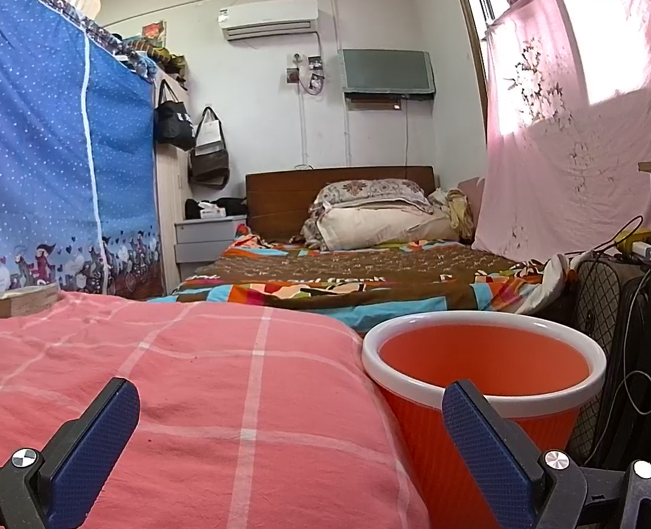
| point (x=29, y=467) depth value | 0.052 m. |
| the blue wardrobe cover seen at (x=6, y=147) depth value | 0.725 m. |
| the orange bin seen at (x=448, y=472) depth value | 0.264 m. |
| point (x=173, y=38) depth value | 2.514 m. |
